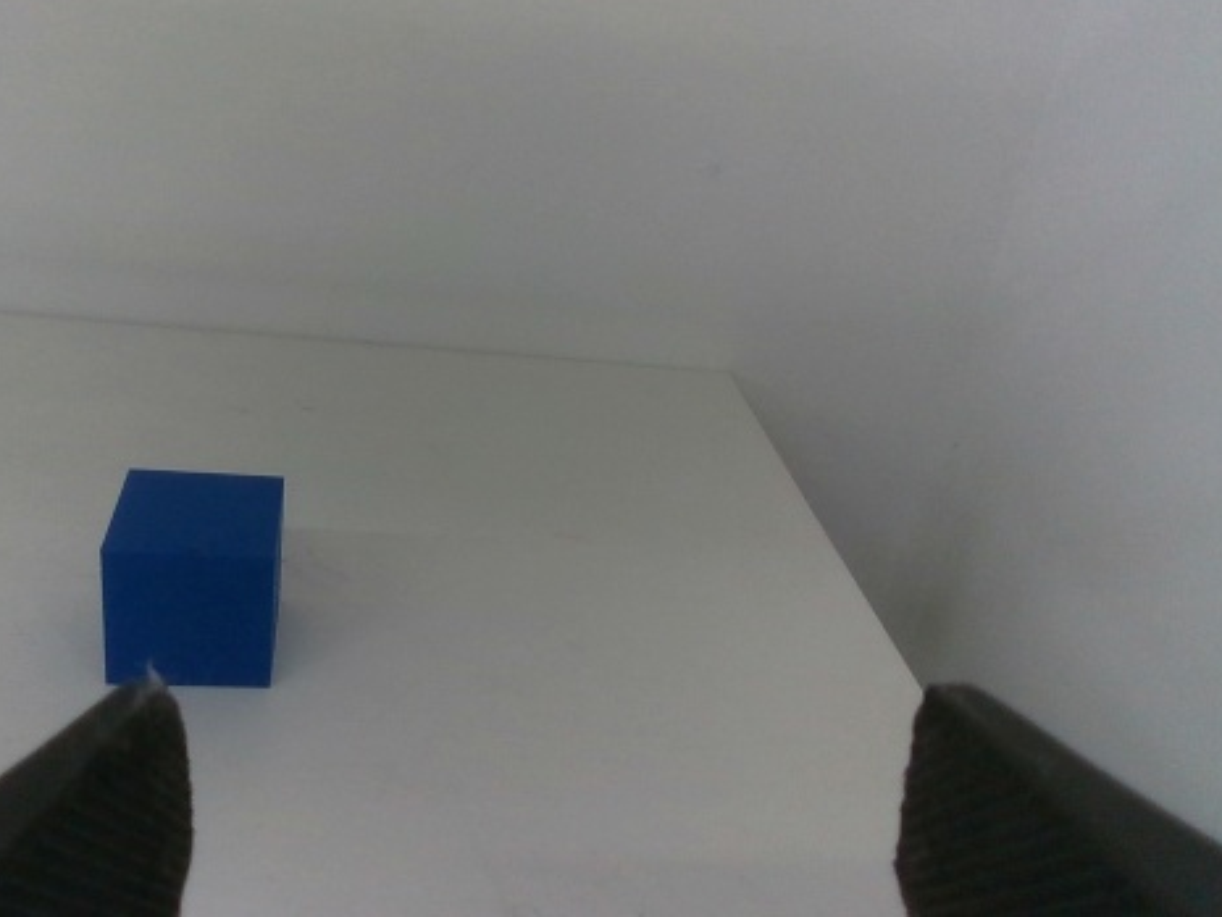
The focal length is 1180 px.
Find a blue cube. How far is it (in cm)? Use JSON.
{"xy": [190, 550], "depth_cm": 36.2}
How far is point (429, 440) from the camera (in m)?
0.564
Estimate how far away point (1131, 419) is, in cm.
52.8
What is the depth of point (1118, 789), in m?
0.093
